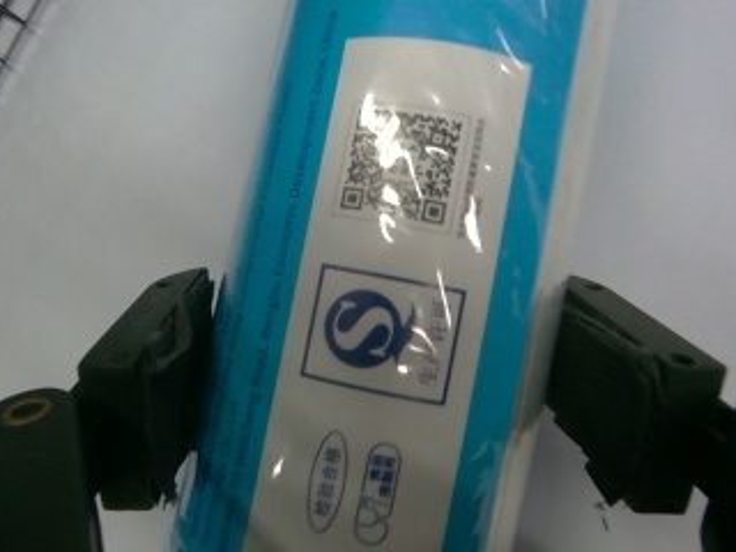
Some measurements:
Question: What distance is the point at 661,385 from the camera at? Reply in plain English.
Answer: Roughly 6.8 centimeters from the viewpoint.

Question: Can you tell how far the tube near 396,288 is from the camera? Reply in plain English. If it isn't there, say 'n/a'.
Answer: Its depth is about 6.9 centimeters.

